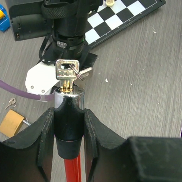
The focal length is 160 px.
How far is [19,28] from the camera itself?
0.208 m

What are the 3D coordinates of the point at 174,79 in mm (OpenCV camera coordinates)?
(203, -29, 429)

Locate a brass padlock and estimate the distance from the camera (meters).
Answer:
(11,123), 0.417 meters

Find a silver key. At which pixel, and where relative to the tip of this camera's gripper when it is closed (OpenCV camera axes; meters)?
[66,71], offset (0.003, -0.033, -0.026)

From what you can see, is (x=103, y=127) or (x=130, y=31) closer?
(x=103, y=127)

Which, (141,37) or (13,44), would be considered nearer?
(141,37)

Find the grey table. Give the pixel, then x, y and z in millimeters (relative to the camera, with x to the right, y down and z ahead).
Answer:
[137,76], at (118, -38, 439)

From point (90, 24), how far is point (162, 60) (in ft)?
0.702

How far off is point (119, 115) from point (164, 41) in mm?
228

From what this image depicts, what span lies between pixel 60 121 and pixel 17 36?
156 mm

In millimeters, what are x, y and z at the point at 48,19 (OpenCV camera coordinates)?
(-60, -99, 222)

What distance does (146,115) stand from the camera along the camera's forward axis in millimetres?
413

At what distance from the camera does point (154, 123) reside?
408 millimetres

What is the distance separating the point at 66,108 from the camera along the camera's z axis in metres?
0.120

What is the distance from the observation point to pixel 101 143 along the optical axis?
7.1cm

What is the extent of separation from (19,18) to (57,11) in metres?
0.050

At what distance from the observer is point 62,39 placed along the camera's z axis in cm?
26.4

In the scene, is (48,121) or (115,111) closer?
(48,121)

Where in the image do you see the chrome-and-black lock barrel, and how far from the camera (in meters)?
(69, 99), 0.118 meters

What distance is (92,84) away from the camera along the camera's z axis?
17.44 inches

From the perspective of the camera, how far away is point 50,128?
104 mm
